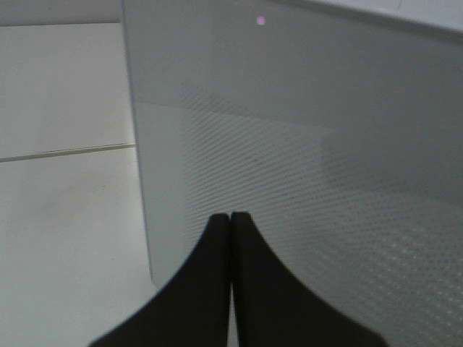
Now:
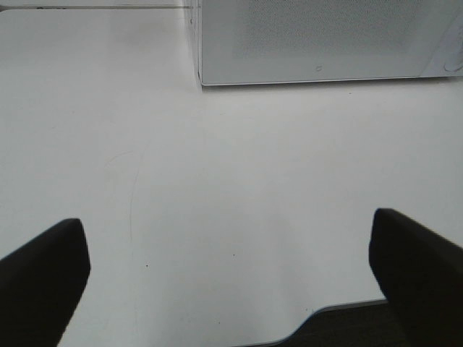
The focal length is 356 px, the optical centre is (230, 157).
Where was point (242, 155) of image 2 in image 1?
out of view
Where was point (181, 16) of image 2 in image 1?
[134, 161]
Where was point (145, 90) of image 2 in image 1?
[61, 318]
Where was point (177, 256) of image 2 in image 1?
out of view
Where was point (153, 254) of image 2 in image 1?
out of view
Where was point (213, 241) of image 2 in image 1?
out of view
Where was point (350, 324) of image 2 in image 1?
out of view
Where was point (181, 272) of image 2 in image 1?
out of view
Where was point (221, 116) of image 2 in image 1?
out of view
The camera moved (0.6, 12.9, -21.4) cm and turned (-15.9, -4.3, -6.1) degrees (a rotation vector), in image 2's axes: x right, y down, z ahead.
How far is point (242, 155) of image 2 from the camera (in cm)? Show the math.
Match in image 1: out of view, so can't triangulate
Depth by eye ≈ 46.3 cm
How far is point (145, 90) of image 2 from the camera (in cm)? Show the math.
Match in image 1: (61, 318)
Lens distortion: small
With the camera's turn undone = (61, 318) rotated by (15.9, 4.3, 6.1) degrees = (94, 192)
Parallax in y = 192 - 90 = 102 px
Pixels from centre = 192 - 157 = 35 px
Depth = (focal length · move down - pixels from centre · move ahead) / parallax = (356 · 12.9 - 35 · (-21.4)) / 102 = (4592.4 - (-749)) / 102 = 5341.4 / 102 = 52.4 cm
